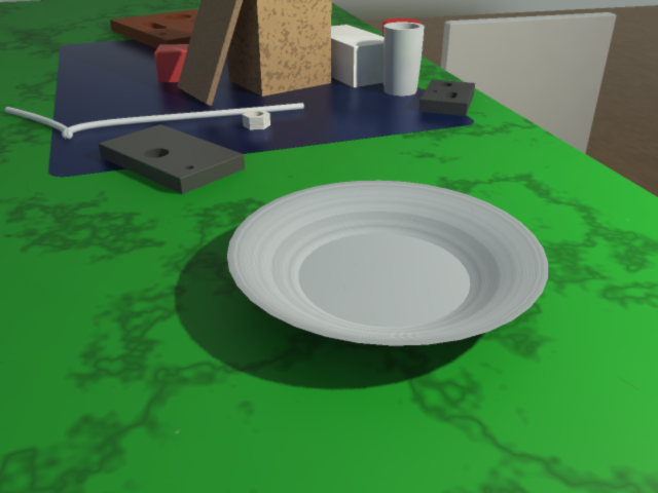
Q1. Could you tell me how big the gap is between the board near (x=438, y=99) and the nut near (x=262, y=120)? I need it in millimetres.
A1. 131 mm

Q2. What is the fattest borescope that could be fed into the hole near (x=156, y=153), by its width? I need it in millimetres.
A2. 17 mm

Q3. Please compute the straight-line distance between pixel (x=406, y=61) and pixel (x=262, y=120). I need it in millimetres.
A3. 155 mm

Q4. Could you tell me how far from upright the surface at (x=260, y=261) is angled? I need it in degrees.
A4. 59 degrees

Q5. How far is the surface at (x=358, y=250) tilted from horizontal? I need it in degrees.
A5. 0 degrees

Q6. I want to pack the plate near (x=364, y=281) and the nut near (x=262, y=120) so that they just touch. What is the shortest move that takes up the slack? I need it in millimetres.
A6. 160 mm

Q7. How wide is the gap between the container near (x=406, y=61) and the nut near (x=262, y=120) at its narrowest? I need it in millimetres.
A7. 135 mm

